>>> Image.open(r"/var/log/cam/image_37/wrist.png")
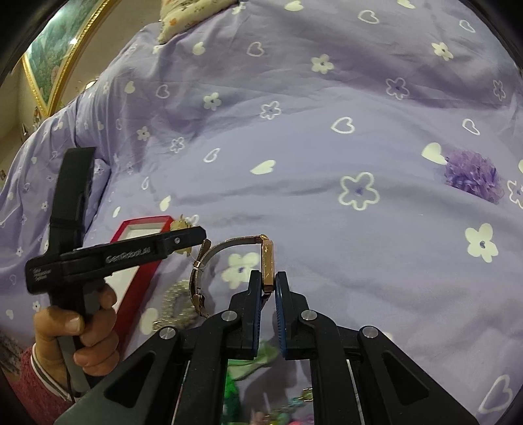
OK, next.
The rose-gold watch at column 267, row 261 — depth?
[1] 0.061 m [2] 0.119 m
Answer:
2
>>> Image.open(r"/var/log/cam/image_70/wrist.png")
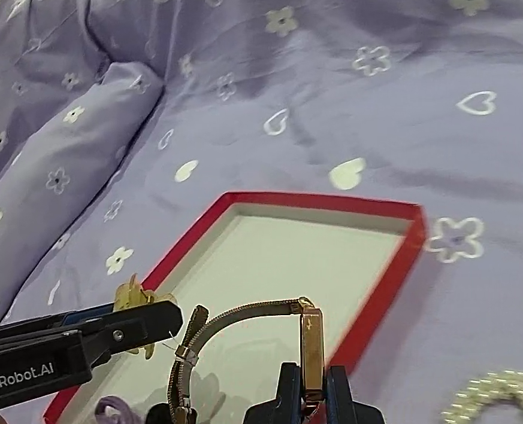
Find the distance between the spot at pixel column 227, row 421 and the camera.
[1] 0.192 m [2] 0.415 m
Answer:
1
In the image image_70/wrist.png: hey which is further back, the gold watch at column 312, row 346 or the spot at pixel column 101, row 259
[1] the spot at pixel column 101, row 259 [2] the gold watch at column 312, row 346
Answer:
1
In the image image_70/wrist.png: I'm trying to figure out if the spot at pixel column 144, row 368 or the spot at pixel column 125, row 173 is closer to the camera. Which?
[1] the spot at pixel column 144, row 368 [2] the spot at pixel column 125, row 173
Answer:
1
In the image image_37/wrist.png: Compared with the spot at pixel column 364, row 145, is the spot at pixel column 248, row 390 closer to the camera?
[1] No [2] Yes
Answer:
2
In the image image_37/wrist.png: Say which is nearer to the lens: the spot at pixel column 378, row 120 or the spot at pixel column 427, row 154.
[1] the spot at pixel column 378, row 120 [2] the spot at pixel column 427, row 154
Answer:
2
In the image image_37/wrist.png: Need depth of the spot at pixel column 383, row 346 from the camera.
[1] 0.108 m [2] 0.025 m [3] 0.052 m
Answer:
3
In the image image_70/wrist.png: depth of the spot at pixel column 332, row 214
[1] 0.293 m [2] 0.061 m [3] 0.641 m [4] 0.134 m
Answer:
1
